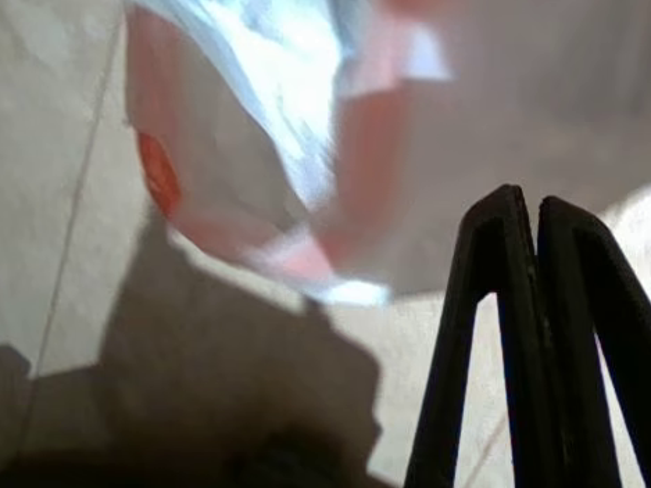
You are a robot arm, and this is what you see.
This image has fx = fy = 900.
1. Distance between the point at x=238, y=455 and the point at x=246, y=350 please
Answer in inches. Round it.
3 in.
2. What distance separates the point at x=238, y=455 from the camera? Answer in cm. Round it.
63 cm.
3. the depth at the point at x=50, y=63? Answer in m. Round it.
0.56 m.
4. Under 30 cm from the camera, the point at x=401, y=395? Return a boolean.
False
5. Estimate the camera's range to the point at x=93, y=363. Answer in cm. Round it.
64 cm.
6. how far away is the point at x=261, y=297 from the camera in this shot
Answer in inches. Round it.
23 in.
